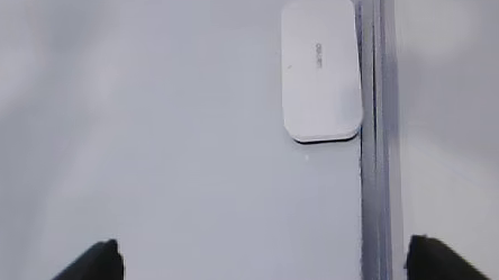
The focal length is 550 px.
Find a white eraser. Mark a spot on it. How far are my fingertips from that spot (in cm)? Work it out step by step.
Where the fingertips would meet: pixel (261, 274), depth ≈ 12.1 cm
White eraser: pixel (320, 48), depth ≈ 44.9 cm
Ahead = object depth - fingertip depth = 44.9 - 12.1 = 32.8 cm
Right of the fingertips ≈ 4.5 cm
Down from the fingertips ≈ -11.5 cm
Total distance = √(ahead² + right² + down²) = √(32.8² + 4.5² + (-11.5)²) = 35.0 cm
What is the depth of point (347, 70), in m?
0.437
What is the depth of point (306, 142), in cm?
44.6
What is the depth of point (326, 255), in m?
0.405
